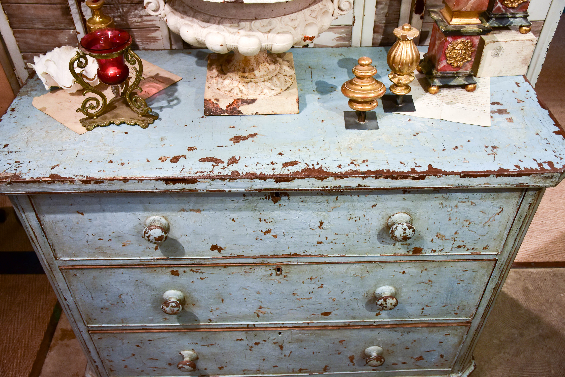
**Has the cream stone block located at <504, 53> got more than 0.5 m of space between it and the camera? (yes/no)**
Yes.

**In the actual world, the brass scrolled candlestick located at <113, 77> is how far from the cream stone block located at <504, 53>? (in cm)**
About 77.6 cm.

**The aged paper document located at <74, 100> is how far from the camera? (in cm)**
Its depth is about 130.6 cm.

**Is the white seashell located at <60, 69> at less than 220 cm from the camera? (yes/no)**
Yes.

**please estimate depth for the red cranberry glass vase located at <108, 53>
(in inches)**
About 46.7 in.

